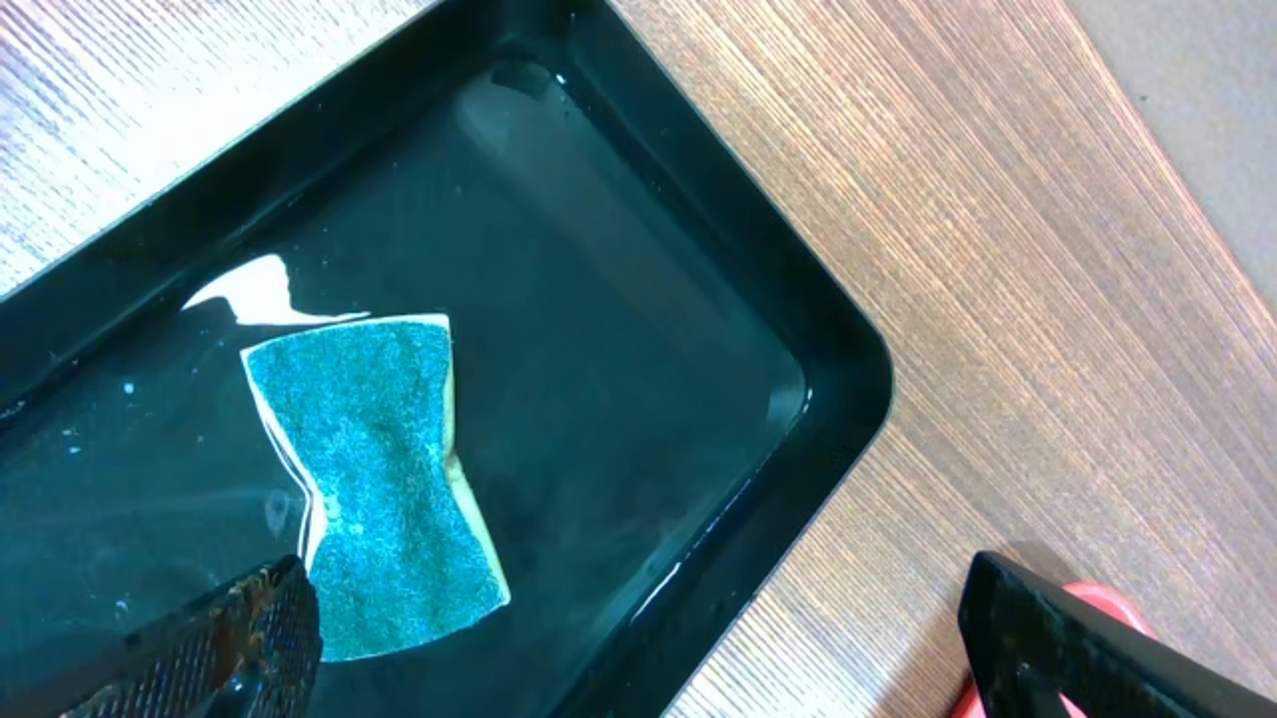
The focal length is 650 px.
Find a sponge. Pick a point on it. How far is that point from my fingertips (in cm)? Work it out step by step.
Where the fingertips would meet: pixel (633, 591), depth ~ 9.5 cm
Sponge: pixel (348, 379), depth ~ 16.9 cm
Ahead = object depth - fingertip depth = 16.9 - 9.5 = 7.4 cm
Right of the fingertips ~ -7.5 cm
Down from the fingertips ~ -2.9 cm
Total distance = sqrt(ahead**2 + right**2 + down**2) = sqrt(7.4**2 + (-7.5)**2 + (-2.9)**2) = 10.9 cm
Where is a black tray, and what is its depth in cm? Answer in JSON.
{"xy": [499, 182], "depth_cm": 21.9}
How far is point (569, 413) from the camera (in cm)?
22.0
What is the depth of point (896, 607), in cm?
26.3
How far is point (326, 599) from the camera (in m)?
0.165
